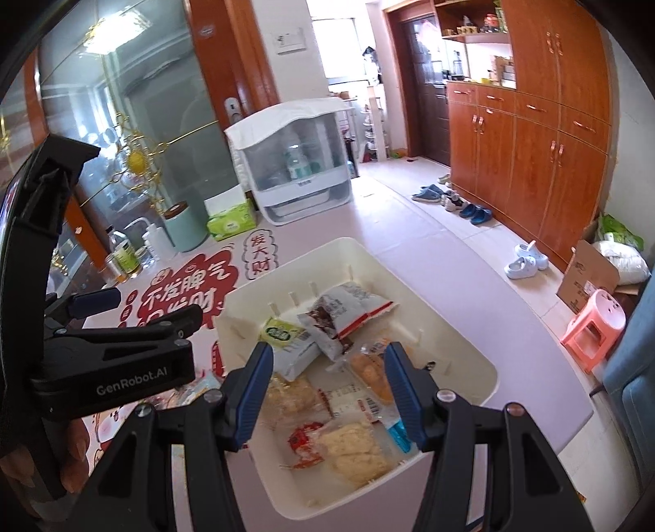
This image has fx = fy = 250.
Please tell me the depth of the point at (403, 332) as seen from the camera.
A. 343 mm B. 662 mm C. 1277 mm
A
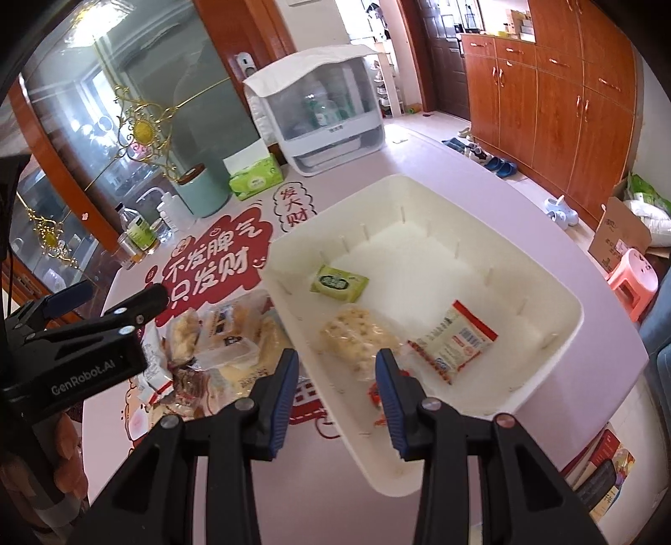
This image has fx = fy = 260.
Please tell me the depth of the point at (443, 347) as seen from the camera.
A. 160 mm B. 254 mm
B
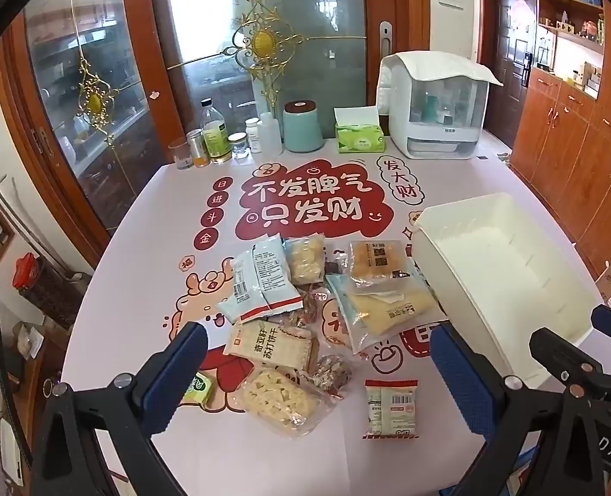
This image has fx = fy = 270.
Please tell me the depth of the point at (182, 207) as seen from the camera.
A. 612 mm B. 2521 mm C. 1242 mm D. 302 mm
A
